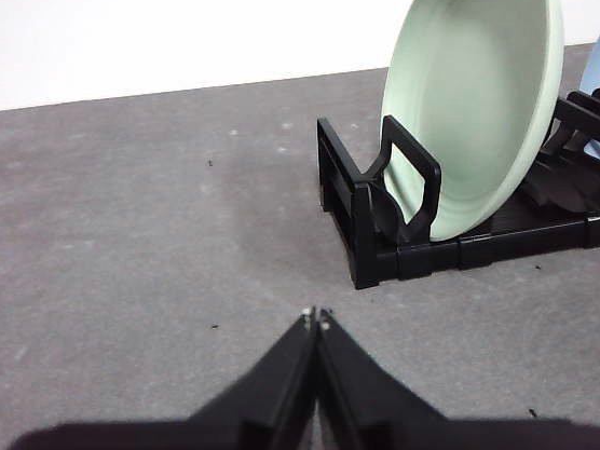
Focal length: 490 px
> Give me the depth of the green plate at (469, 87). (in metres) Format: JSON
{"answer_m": 0.340}
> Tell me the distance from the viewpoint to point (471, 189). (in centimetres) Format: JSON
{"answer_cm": 31.8}
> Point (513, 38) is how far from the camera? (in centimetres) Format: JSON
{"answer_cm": 29.5}
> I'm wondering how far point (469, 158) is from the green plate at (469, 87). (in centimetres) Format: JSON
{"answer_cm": 5.2}
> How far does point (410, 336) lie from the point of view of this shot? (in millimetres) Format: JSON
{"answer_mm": 287}
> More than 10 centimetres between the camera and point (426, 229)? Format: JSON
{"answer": true}
